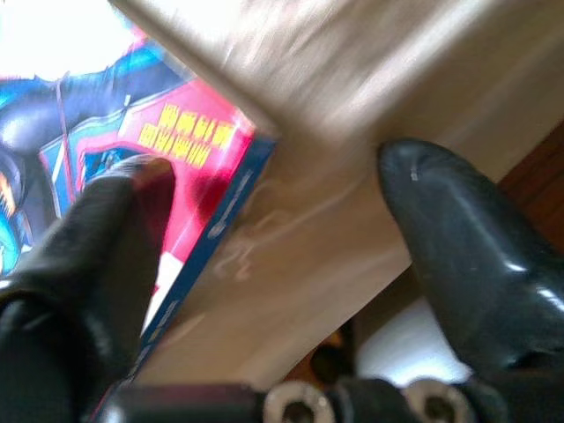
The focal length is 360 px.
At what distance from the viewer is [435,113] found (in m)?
0.092

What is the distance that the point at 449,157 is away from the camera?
71 mm

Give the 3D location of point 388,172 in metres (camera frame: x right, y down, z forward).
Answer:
(0.026, -0.009, 0.084)

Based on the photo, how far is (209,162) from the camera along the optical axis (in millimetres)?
93

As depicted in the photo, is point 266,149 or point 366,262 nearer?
point 266,149

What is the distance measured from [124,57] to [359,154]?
0.073 metres

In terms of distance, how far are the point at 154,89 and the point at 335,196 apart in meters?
0.061

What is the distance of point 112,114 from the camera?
0.353 feet

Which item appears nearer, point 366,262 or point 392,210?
point 392,210

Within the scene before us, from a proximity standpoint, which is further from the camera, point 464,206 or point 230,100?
point 230,100

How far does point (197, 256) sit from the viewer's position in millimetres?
102

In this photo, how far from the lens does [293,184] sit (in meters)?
0.106

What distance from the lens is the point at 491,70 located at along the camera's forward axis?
0.086 metres

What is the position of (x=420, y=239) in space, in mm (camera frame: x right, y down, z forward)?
(31, 6, 76)

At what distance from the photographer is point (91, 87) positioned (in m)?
0.109

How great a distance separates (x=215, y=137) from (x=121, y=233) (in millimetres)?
38

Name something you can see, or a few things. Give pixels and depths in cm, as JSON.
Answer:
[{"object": "comic book", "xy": [78, 132], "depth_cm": 11.6}]

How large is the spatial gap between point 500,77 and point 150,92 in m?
0.093
